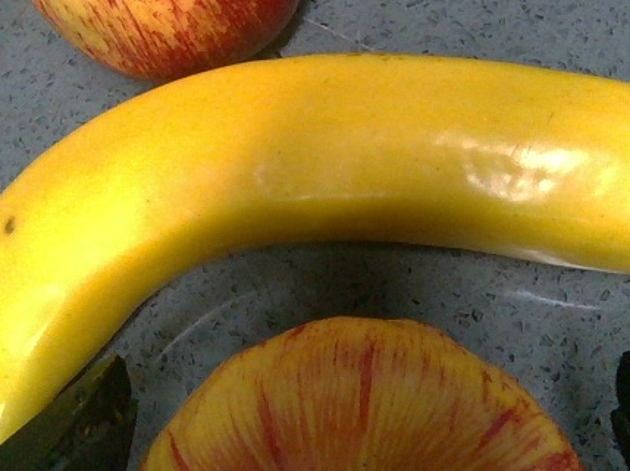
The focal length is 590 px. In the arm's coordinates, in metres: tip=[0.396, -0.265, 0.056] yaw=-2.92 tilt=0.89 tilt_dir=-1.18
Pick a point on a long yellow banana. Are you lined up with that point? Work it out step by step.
Long yellow banana: pixel (354, 172)
Going straight down, the gripper lands at: (368, 345)
Gap right in the picture ≈ -0.002 m
Gap up in the picture ≈ 0.032 m
Picture right, in the arm's axes = (cos(yaw), sin(yaw)) = (cos(-2.92), sin(-2.92)) = (-0.976, -0.220)
Picture up, in the arm's axes = (-sin(yaw), cos(yaw)) = (0.220, -0.976)
Move = gap right × picture right + gap up × picture up = -0.002 × (-0.976, -0.220) + 0.032 × (0.220, -0.976) = (0.009, -0.031) m
Target = tip + move = (0.396, -0.265) + (0.009, -0.031) = (0.405, -0.296) m
Distance to move = √(0.009² + (-0.031)²) = 0.032 m
Lined up (within 0.02 m)? 0.032 ≥ 0.02, so no
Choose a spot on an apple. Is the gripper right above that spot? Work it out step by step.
Apple: pixel (369, 467)
Going straight down, the gripper lands at: (368, 345)
Gap right in the picture ≈ 0.002 m
Gap up in the picture ≈ -0.019 m
Picture right, in the arm's axes = (cos(yaw), sin(yaw)) = (cos(-2.92), sin(-2.92)) = (-0.976, -0.220)
Picture up, in the arm's axes = (-sin(yaw), cos(yaw)) = (0.220, -0.976)
Move = gap right × picture right + gap up × picture up = 0.002 × (-0.976, -0.220) + (-0.019) × (0.220, -0.976) = (-0.006, 0.018) m
Target = tip + move = (0.396, -0.265) + (-0.006, 0.018) = (0.390, -0.247) m
Distance to move = √((-0.006)² + 0.018²) = 0.019 m
Lined up (within 0.02 m)? 0.019 < 0.02, so yes
